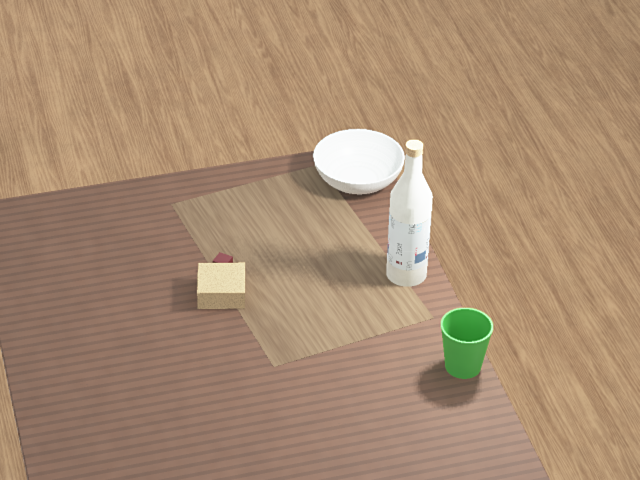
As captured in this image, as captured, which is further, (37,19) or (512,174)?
(37,19)

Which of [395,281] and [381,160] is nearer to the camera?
[395,281]

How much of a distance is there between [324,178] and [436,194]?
52.77 inches

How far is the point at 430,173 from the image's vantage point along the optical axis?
4.846 m

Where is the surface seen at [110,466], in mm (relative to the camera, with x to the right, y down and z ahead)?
(-348, 376, 2929)

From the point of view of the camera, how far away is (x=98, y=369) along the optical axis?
310.7cm

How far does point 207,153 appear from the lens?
4.900 m

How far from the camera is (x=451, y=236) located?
463.8cm

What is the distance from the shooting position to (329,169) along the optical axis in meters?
3.541

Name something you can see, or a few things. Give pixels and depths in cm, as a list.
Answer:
- bowl (358, 160): 357.3 cm
- box (221, 286): 322.1 cm

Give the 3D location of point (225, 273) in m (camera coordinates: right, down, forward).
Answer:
(-0.174, 0.062, 3.249)

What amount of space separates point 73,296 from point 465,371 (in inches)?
29.13

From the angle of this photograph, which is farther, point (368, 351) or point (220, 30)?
point (220, 30)

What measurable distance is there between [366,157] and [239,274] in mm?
467

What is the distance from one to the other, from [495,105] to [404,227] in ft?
6.449

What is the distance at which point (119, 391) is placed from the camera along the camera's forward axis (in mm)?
3065

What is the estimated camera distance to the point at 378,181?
135.32 inches

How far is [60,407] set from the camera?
9.951 feet
